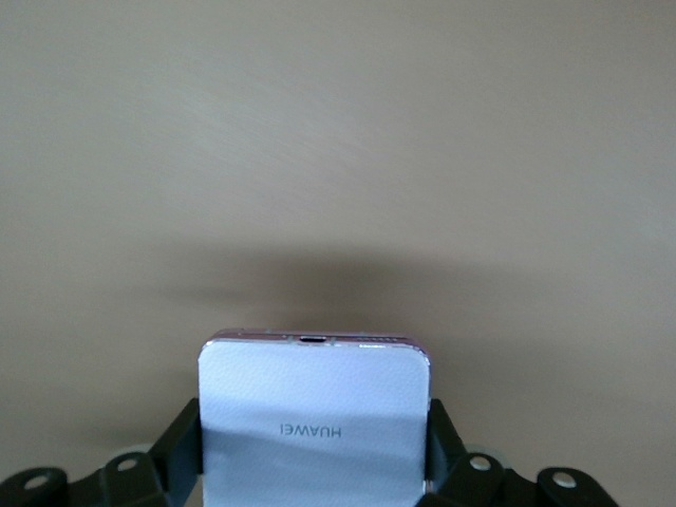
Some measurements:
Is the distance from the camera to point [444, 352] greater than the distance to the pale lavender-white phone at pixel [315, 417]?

yes

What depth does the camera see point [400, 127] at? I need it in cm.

Looks like 21 cm.

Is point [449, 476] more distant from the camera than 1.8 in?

yes

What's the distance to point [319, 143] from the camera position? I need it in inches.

I'd estimate 8 in.

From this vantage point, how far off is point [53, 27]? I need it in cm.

Point [53, 27] sits about 19 cm away.

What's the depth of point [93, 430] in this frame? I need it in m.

That's 0.22 m.

